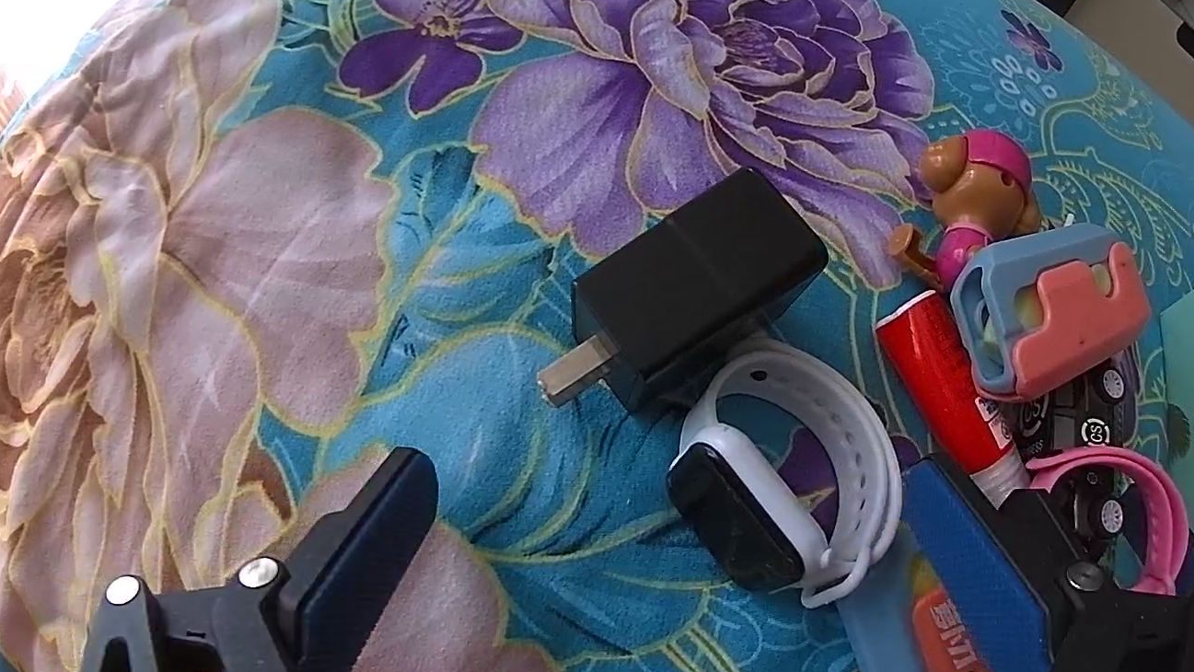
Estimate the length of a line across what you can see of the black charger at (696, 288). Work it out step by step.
Actual size ≈ 6.7 cm
Endpoints: (544, 393), (801, 217)
Size in the image = √((801 − 544)² + (393 − 217)²) = 311 px
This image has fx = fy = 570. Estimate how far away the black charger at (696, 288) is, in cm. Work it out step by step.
Depth = focal length × actual size ÷ size in the image = 570 × 6.7 ÷ 311 = 12.3 cm
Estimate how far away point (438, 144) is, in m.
0.163
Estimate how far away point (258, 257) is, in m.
0.133
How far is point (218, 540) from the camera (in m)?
0.100
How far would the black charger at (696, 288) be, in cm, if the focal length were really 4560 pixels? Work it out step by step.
Depth = focal length × actual size ÷ size in the image = 4560 × 6.7 ÷ 311 = 98.2 cm
